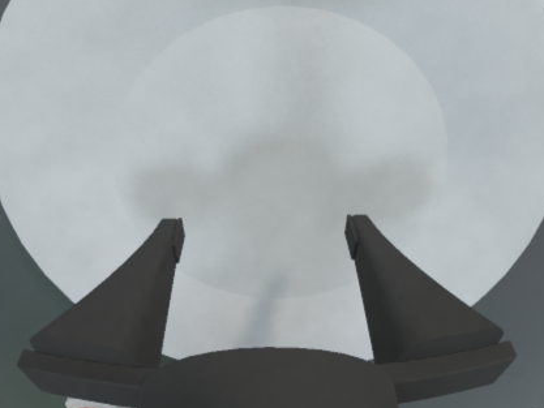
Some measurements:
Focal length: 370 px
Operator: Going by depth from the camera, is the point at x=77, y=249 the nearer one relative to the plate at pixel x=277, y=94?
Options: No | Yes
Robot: No
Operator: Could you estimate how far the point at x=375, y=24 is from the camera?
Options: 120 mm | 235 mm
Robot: 120 mm
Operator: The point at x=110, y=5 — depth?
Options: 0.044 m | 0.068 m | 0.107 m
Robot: 0.107 m
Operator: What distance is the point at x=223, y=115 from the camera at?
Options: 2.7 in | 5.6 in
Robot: 5.6 in
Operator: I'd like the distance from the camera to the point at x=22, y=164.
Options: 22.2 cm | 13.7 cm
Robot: 13.7 cm
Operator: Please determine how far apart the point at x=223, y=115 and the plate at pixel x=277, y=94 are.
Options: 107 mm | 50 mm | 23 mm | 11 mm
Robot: 23 mm
